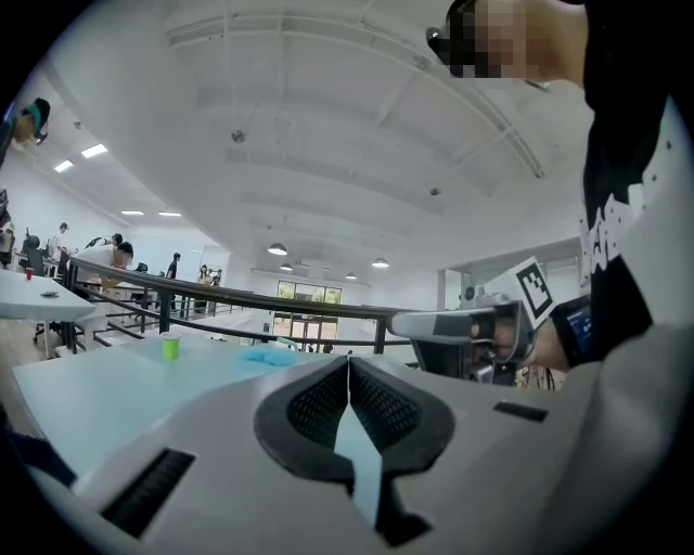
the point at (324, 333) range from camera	7.9 m
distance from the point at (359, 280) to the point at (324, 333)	3.3 m
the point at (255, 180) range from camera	3.5 m
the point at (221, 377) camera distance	0.4 m
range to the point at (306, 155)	2.8 m
